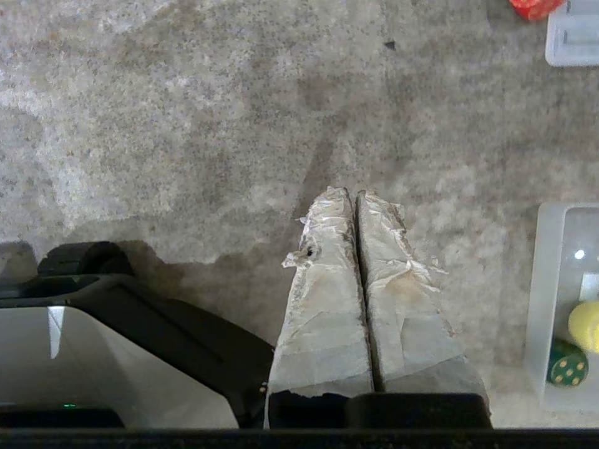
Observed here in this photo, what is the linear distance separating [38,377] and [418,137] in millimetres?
480

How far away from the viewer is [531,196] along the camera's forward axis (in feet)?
1.708

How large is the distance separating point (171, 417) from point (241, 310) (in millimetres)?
243

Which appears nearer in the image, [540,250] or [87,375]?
[87,375]

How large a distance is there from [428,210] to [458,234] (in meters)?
0.053

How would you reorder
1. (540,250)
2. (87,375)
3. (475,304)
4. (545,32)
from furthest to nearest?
1. (475,304)
2. (540,250)
3. (545,32)
4. (87,375)

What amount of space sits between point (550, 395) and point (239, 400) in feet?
1.393

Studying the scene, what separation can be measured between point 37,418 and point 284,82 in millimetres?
444

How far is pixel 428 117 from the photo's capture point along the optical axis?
1.679 feet

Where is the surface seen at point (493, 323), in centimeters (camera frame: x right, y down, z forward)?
(27.9, 14.3, 56.5)

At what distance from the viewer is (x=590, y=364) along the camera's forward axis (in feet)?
1.837

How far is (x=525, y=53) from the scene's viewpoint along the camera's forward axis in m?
0.484

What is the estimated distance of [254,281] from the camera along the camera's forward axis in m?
0.587

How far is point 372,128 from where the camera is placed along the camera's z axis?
52.3 centimetres

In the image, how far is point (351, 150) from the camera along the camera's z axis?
1.744 feet

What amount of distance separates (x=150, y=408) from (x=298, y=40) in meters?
0.441

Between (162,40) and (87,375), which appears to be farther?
(162,40)

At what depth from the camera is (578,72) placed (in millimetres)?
482

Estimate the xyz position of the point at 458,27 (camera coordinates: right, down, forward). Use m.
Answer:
(0.195, -0.241, 0.485)

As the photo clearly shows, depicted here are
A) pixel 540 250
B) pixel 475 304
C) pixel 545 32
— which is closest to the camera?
pixel 545 32

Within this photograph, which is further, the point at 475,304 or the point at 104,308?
the point at 475,304

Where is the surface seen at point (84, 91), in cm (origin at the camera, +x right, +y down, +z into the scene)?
(-28.8, -17.8, 55.3)

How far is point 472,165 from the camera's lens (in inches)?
20.43
